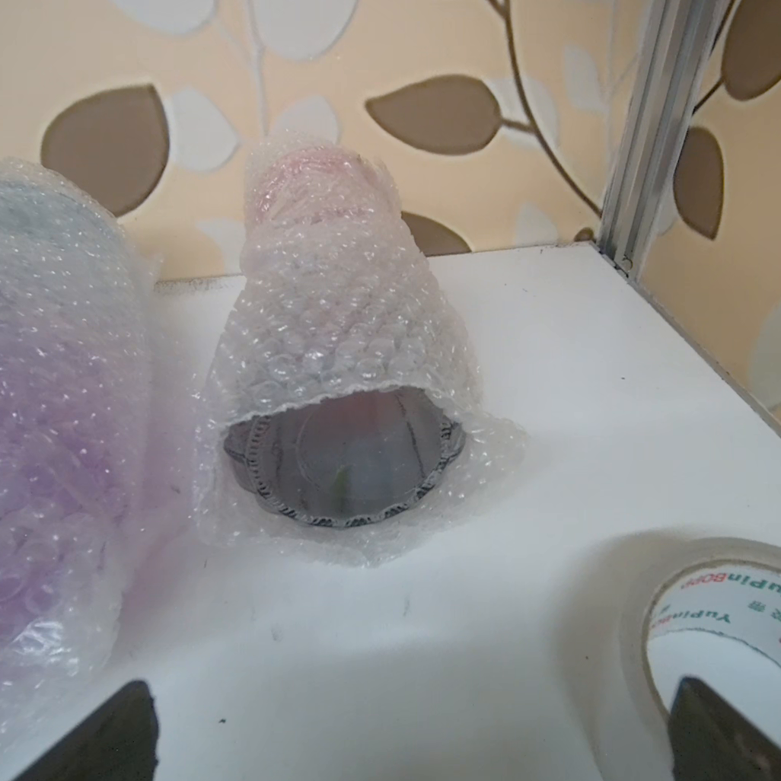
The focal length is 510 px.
the bubble wrap at pixel (344, 323) depth along approach from the fingertips ... 11.3 cm
TCP correction for the bubble wrap at pixel (344, 323) ... Left: 2.1 cm / up: 3.7 cm
